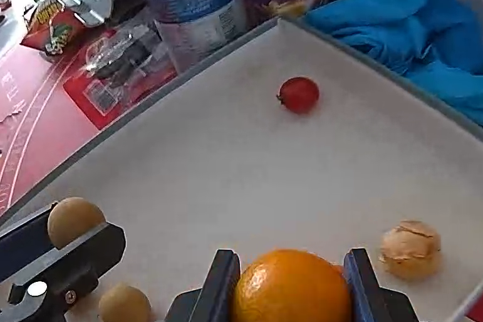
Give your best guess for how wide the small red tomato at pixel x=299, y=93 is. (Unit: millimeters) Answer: 23 mm
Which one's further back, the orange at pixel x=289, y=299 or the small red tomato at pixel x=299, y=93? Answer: Farther: the small red tomato
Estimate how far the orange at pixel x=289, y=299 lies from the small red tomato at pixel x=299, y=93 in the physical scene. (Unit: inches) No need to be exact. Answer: Around 6 in.
